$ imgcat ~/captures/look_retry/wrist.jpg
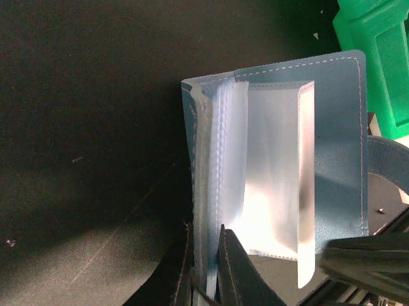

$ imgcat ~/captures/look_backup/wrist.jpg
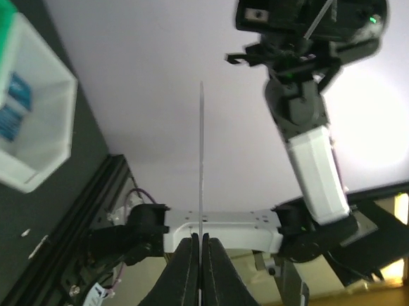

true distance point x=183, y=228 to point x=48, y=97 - 28.5 cm.
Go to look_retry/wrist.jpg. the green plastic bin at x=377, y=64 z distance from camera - 16.6 cm.
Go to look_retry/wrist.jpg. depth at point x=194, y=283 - 8.7 cm.
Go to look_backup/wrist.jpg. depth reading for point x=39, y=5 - 50.8 cm.
